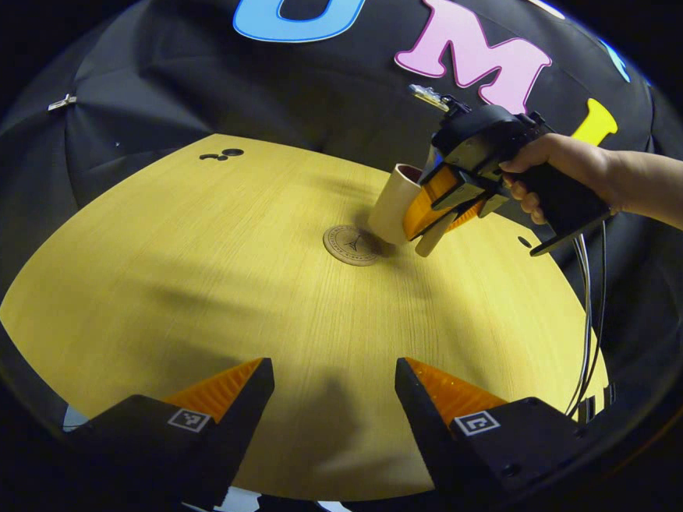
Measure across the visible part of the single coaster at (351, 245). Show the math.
True size ≈ 9.6 cm
Edge pixels: (326, 230), (378, 260)
Size in the image = √((378 - 326)² + (260 - 230)²) = 60 px
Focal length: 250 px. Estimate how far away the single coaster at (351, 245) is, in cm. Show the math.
Distance = focal length × true size / size in the image = 250 × 9.6 / 60 = 40.0 cm
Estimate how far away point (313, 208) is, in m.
0.431
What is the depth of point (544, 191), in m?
0.160
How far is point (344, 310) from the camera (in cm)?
28.0
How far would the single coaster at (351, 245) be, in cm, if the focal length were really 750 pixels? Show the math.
Distance = focal length × true size / size in the image = 750 × 9.6 / 60 = 120.0 cm
